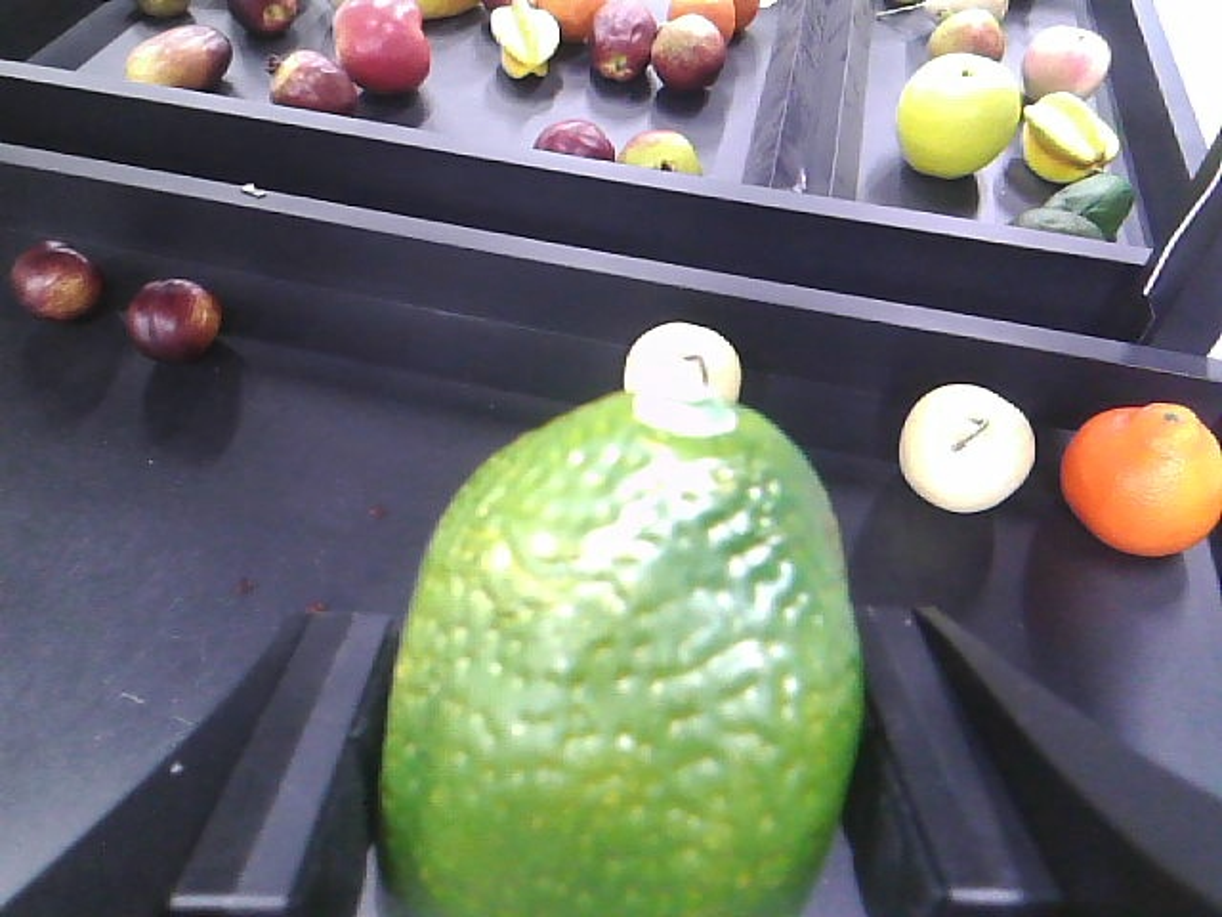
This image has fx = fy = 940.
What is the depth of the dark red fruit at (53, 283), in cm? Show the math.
True span ≈ 5.6 cm
Endpoints: (33, 314), (76, 250)
Apparent span = √((76 − 33)² + (314 − 250)²) = 77 px
Distance = focal length × true span / apparent span = 940 × 5.6 / 77 = 68.4 cm
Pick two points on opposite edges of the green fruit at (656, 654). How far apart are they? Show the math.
True span ≈ 5.0 cm
Endpoints: (400, 654), (858, 654)
Apparent span = 858 − 400 = 458 px
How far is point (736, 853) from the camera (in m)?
0.09
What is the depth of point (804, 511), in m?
0.11
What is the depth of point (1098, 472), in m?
0.60
